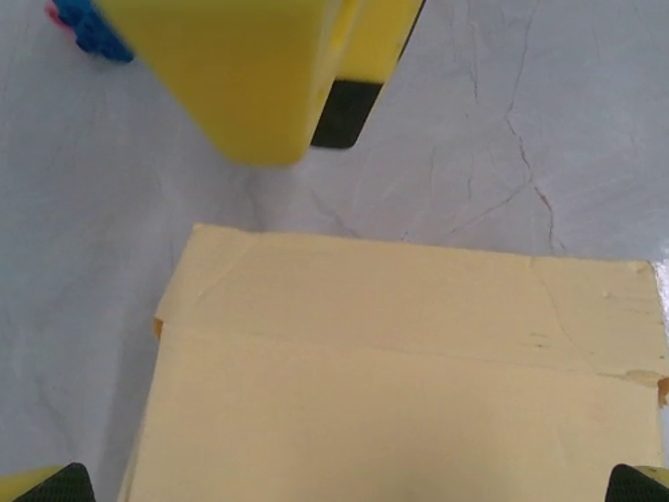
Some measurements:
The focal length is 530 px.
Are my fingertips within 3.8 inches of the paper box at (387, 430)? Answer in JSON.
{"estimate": true}
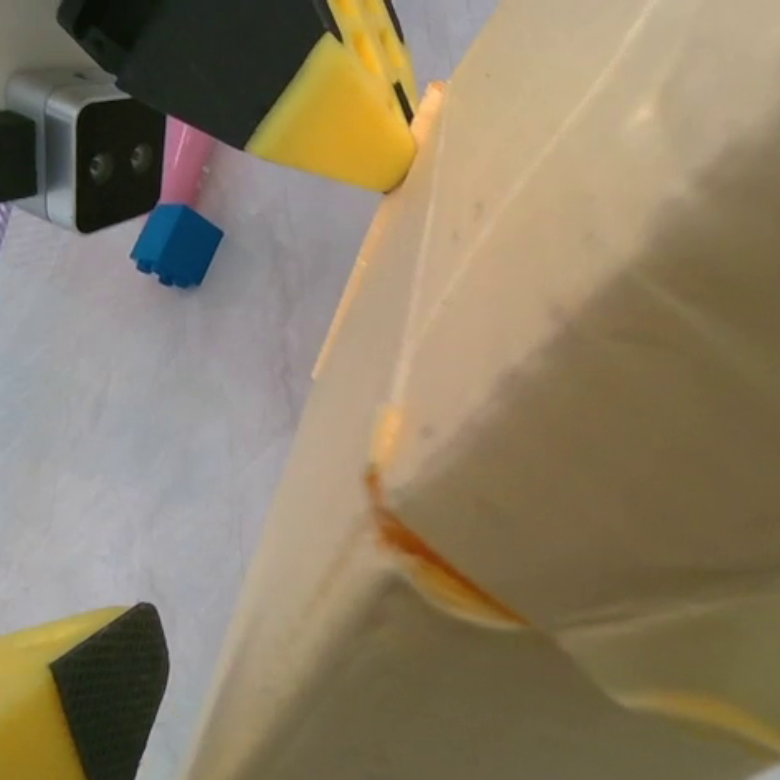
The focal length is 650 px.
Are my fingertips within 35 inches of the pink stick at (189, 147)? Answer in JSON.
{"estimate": true}
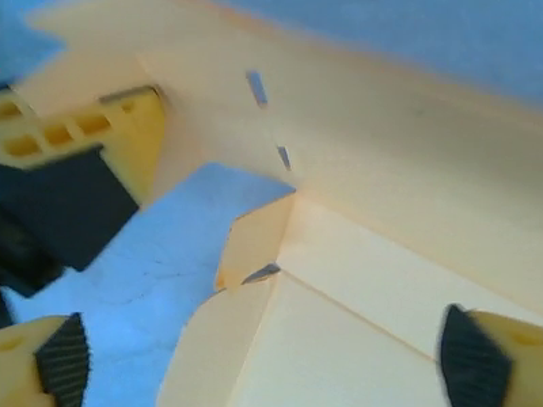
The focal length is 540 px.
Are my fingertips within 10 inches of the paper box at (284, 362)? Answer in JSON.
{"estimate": true}
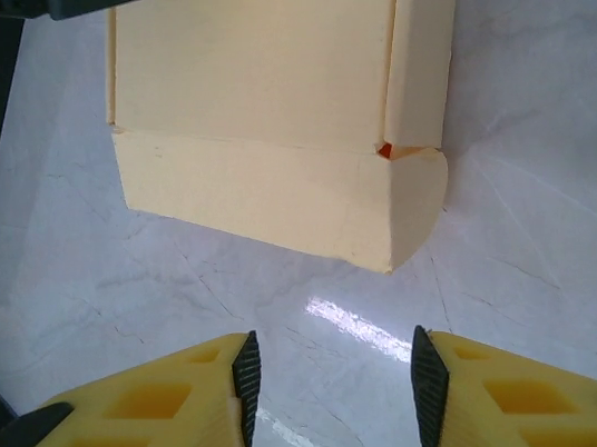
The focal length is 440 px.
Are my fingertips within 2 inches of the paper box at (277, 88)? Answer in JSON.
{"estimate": false}
